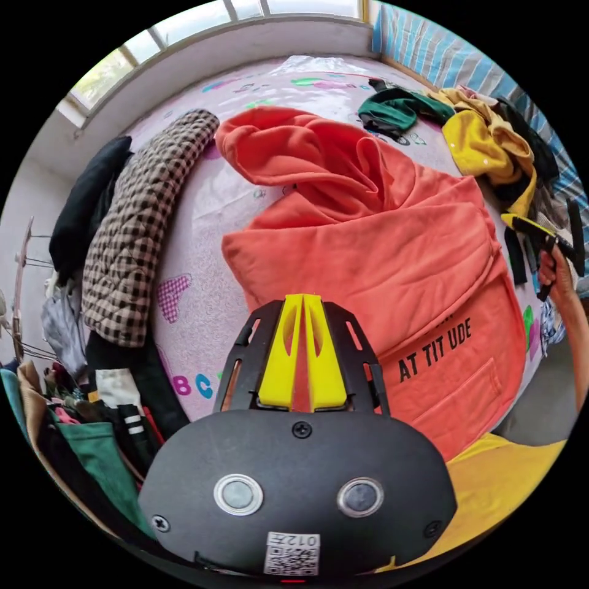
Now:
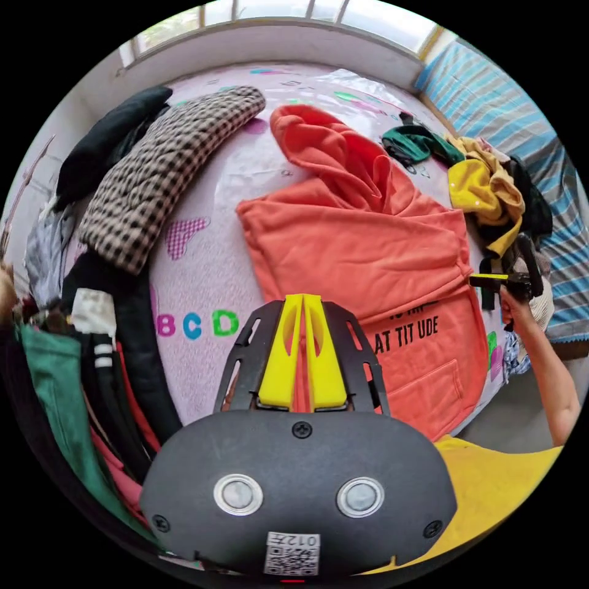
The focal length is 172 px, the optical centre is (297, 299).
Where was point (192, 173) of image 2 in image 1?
[161, 229]
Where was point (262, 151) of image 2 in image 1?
[227, 177]
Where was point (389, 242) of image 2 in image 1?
[400, 247]
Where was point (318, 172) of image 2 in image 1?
[293, 183]
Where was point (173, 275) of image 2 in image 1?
[175, 339]
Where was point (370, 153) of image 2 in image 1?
[350, 139]
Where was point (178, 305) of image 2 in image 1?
[187, 367]
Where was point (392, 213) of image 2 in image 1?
[397, 205]
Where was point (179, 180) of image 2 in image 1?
[149, 243]
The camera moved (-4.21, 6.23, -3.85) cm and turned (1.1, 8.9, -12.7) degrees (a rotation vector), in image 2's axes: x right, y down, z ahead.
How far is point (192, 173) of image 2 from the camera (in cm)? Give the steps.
Match in image 1: (161, 229)
Lens distortion: too large to triangulate
Depth ≈ 23.3 cm
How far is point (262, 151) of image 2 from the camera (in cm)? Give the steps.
Match in image 1: (227, 177)
Lens distortion: too large to triangulate
Depth ≈ 29.5 cm
